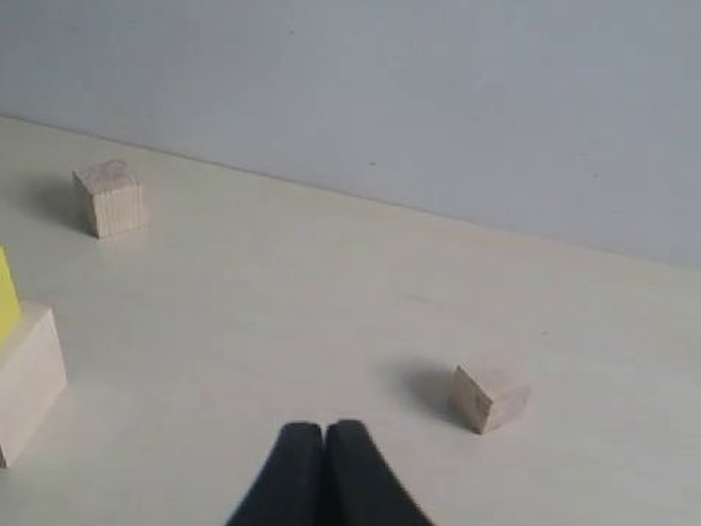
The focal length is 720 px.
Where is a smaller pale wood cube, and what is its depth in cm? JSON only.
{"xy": [109, 188], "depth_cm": 66.9}
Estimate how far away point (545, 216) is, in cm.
72.1
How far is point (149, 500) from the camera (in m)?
0.48
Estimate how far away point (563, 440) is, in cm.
54.1
